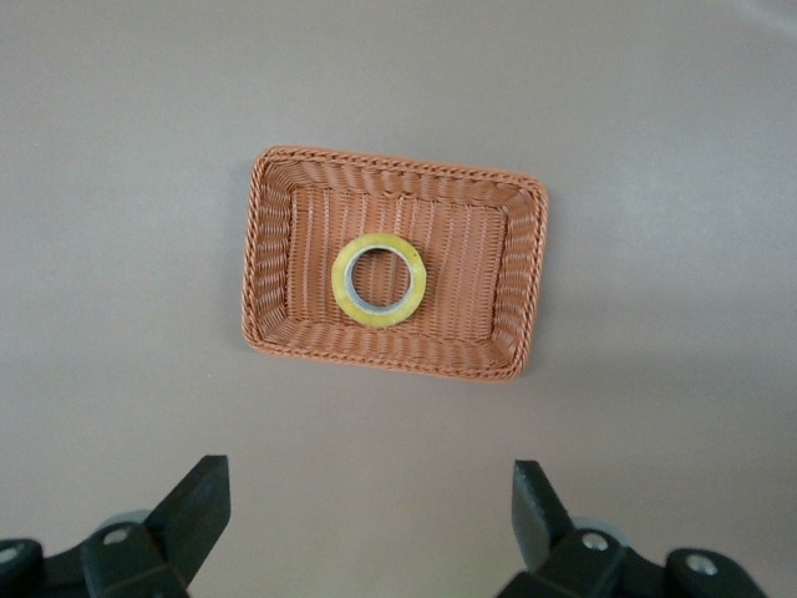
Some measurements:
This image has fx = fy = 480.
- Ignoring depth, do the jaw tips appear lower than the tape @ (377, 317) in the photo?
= yes
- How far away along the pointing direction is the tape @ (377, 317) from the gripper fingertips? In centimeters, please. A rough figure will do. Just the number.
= 42
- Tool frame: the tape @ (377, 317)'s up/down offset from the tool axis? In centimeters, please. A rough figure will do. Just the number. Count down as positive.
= -1
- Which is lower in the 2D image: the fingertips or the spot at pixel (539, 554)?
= the spot at pixel (539, 554)
